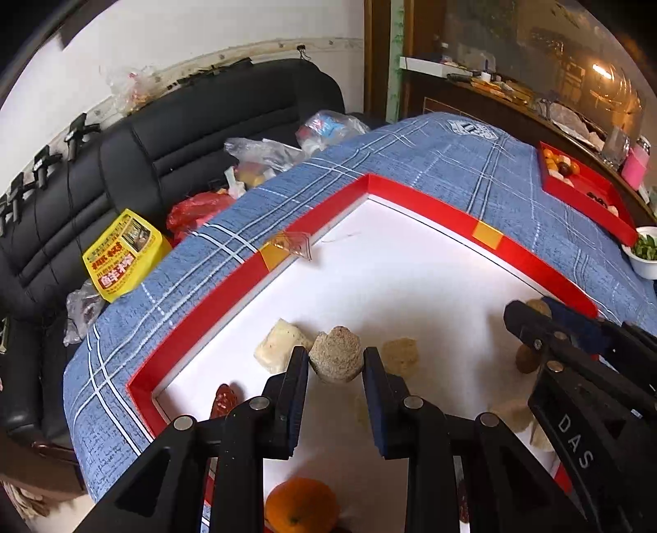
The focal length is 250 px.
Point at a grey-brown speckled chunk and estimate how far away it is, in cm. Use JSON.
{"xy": [336, 356], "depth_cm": 10.9}
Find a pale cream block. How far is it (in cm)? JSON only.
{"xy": [279, 345], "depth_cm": 12.4}
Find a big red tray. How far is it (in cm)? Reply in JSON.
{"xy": [246, 283], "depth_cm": 15.9}
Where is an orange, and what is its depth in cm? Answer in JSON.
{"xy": [302, 506], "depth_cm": 7.5}
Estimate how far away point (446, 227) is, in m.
0.202
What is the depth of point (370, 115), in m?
1.067
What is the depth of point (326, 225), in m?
0.200
